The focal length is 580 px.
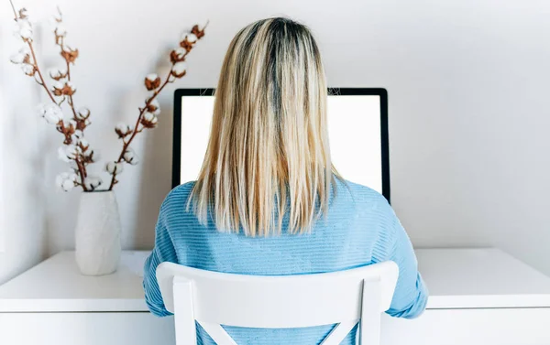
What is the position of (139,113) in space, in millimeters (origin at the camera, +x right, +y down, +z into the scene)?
(-362, -159, 1553)

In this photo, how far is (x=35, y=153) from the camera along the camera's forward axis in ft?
4.89

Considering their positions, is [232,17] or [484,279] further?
[232,17]

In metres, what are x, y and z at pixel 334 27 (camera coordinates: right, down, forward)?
(0.16, -0.39, 1.55)

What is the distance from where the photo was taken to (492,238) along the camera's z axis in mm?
1605

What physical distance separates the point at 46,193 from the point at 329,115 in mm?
787

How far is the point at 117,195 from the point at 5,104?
376 millimetres

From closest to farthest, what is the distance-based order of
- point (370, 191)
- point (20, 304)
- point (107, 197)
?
point (370, 191) → point (20, 304) → point (107, 197)

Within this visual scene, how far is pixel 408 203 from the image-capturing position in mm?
1594

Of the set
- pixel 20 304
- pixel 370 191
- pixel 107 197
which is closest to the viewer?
pixel 370 191

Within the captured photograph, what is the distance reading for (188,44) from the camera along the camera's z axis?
4.79 ft

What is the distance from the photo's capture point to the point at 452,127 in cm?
157

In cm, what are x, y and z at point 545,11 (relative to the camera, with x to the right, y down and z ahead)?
(72, -43, 155)

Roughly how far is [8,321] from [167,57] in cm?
76

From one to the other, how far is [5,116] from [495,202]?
49.8 inches

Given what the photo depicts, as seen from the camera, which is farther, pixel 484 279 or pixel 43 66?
pixel 43 66

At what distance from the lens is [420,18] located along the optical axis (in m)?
1.55

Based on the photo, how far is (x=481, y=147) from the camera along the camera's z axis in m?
1.58

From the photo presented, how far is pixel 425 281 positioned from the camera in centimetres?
123

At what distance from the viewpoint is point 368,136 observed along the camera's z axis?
140 centimetres

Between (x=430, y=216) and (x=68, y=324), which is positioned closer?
(x=68, y=324)

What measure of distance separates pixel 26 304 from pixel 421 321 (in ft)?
2.52

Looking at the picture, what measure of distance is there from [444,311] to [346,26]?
0.79 m
